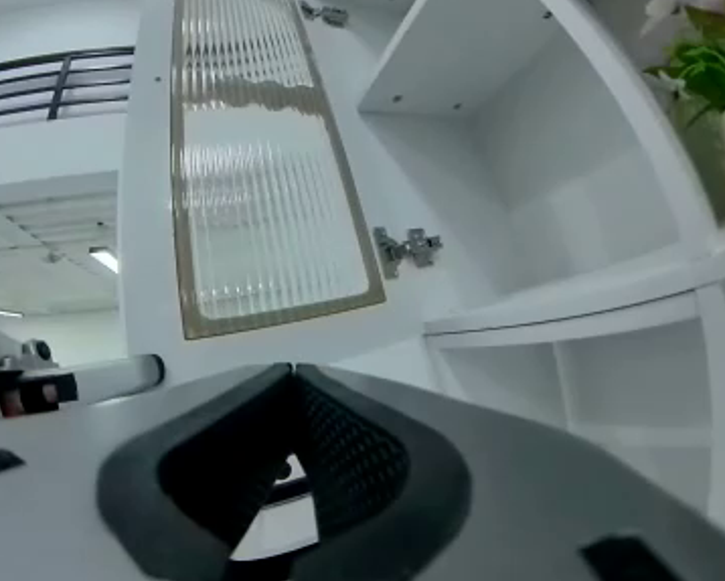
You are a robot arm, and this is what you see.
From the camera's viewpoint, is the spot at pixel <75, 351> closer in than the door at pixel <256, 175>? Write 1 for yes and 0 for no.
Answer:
0
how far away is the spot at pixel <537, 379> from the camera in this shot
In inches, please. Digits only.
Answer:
17.2
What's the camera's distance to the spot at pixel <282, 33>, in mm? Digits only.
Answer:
358
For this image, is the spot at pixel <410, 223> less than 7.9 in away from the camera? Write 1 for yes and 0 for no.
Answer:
0
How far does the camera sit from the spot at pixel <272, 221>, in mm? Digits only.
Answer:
314
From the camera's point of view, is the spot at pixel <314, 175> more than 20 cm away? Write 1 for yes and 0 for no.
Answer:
1
